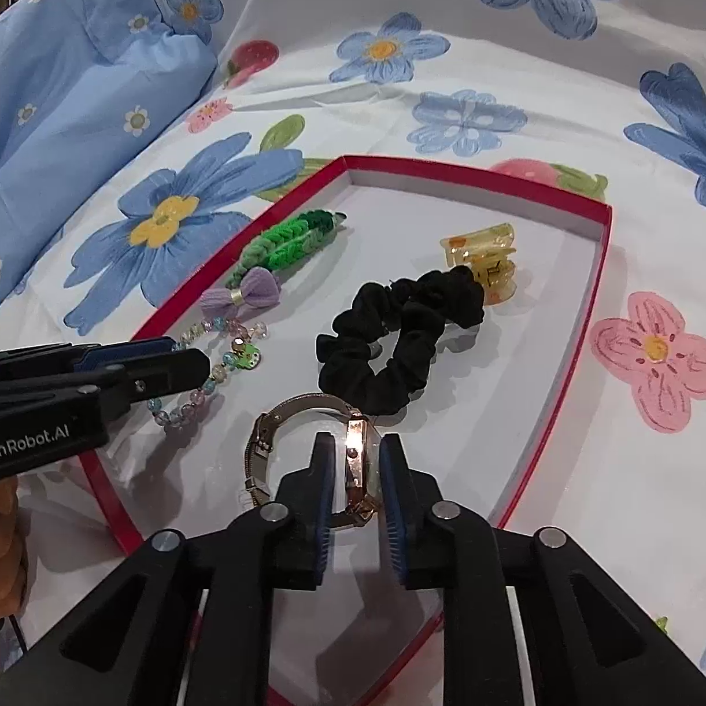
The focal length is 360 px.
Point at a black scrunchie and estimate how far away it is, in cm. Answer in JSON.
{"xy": [417, 307], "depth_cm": 14.9}
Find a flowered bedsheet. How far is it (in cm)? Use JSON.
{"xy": [581, 88], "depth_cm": 23.2}
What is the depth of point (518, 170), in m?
0.222
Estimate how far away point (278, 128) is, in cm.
34.1
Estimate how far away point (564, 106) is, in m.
0.234
